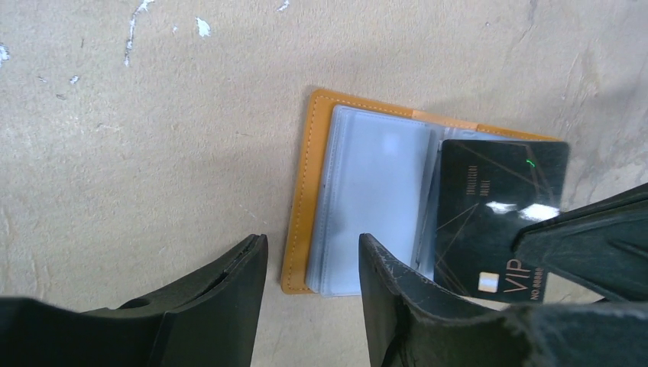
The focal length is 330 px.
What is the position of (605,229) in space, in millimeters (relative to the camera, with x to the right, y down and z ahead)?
(118, 18, 139)

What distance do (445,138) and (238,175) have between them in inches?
4.40

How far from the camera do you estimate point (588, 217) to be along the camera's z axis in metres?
0.143

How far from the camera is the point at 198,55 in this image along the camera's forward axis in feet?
0.454

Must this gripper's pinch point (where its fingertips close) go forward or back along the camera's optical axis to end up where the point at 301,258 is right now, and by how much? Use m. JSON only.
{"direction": "forward", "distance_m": 0.022}

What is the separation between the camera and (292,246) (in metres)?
0.168

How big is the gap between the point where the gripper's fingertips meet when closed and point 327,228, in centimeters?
1.9

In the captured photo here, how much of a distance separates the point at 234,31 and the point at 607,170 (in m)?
0.281

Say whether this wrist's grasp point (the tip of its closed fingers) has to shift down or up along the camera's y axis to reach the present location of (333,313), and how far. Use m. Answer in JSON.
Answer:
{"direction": "down", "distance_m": 0.048}

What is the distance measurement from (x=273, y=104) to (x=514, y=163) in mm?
115

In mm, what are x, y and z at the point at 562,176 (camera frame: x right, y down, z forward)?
(104, -5, 145)

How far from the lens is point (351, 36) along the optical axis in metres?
0.159

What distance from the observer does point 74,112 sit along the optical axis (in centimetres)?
12.7

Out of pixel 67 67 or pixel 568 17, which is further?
pixel 568 17

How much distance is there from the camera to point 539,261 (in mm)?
152

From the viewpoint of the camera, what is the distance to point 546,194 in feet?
0.488

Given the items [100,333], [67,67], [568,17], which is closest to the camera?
[100,333]

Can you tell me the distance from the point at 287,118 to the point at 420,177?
0.076 metres

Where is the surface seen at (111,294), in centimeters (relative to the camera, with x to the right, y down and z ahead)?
(-9.7, 4.8, 14.5)

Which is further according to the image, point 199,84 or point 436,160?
point 436,160

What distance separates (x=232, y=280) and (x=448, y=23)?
16.9 centimetres

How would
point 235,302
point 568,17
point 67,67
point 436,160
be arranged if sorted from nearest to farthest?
point 235,302 < point 67,67 < point 436,160 < point 568,17

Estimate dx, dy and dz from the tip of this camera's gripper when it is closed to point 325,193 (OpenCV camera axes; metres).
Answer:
(0.006, -0.021, 0.015)

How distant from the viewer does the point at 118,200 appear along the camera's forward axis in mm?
139

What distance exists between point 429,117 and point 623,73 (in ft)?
0.548

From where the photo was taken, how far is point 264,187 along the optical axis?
0.523 ft

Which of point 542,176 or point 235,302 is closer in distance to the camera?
point 235,302
